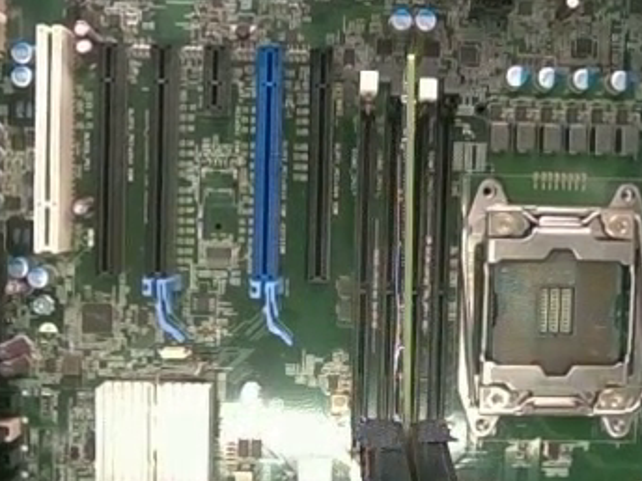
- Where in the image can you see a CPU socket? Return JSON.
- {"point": [558, 301]}
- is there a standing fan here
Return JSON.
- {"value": false}
